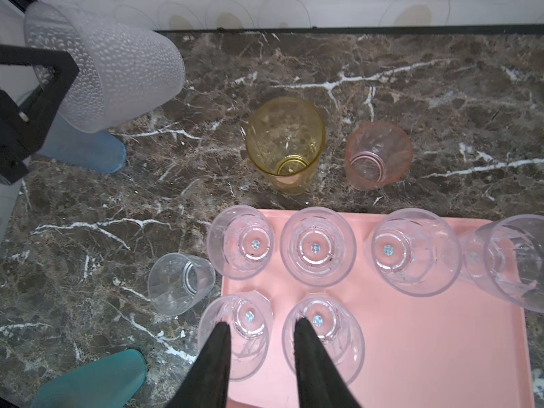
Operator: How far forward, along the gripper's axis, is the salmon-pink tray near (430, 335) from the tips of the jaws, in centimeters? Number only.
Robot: 12.6
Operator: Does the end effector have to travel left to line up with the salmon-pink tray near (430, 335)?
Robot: no
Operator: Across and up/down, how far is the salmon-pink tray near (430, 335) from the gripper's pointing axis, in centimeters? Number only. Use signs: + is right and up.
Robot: [21.8, -18.8]
